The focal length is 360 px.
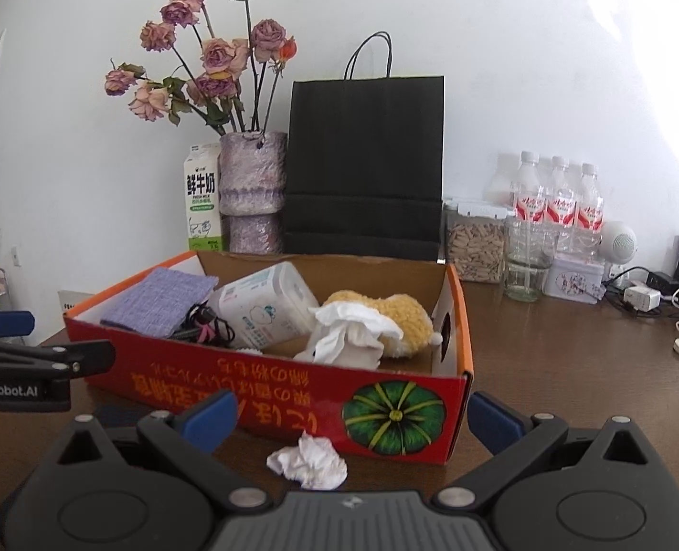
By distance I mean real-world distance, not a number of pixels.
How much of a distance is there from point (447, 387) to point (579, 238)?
1.737 ft

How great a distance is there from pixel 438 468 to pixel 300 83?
22.69 inches

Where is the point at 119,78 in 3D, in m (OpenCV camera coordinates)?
(-0.414, -0.382, 0.499)

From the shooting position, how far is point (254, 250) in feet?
2.049

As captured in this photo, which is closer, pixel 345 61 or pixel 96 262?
pixel 345 61

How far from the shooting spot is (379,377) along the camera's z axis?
180 millimetres

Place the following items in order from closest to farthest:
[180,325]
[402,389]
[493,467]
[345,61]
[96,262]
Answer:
[493,467] < [402,389] < [180,325] < [345,61] < [96,262]

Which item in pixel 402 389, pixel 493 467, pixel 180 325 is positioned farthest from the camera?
pixel 180 325

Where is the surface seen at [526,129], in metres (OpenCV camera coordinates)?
(0.334, -0.275, 0.544)

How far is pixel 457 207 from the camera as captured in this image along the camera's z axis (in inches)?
20.11

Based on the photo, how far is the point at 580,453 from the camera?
0.067m

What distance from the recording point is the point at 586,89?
1.582 feet

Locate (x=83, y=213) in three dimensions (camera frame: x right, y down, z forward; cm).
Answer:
(-78.2, -21.1, 86.8)

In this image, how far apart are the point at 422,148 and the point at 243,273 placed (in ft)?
1.030

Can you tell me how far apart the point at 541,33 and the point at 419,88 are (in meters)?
0.315

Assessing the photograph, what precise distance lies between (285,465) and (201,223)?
1.866 ft

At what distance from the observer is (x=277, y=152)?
0.586m

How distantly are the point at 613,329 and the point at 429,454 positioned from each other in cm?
36.9

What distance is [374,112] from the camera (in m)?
0.517

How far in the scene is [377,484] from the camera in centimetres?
18.2

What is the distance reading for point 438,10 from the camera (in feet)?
1.691

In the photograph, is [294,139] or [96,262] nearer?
[294,139]

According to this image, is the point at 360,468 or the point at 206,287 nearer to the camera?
the point at 360,468
